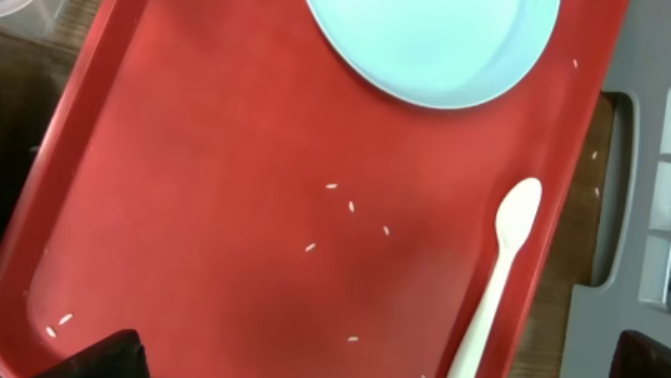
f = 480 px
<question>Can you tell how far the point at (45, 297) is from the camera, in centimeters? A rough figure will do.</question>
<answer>23</answer>
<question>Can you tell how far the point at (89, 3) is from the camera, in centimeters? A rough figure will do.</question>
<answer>23</answer>
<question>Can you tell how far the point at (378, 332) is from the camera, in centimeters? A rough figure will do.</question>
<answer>30</answer>
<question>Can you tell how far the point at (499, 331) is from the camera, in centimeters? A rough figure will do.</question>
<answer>33</answer>
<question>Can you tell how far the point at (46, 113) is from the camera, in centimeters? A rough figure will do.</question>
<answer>23</answer>
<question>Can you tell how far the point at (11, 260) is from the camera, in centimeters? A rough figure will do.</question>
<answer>22</answer>
